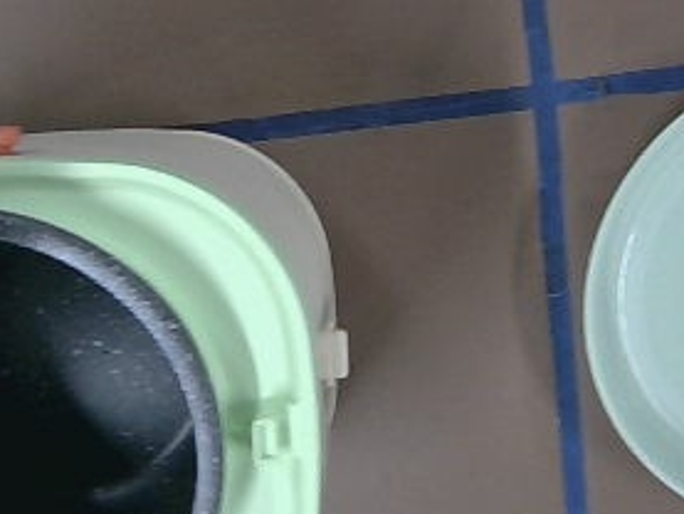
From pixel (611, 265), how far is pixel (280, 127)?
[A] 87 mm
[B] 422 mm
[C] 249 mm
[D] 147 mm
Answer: D
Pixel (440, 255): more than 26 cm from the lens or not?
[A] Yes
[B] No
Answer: A
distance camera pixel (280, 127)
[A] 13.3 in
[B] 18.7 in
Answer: B
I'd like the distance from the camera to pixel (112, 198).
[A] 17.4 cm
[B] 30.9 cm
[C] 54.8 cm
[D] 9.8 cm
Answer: B
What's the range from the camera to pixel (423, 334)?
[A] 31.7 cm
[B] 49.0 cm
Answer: B
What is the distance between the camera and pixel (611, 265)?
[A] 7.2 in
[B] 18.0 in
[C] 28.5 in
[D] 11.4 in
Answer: B
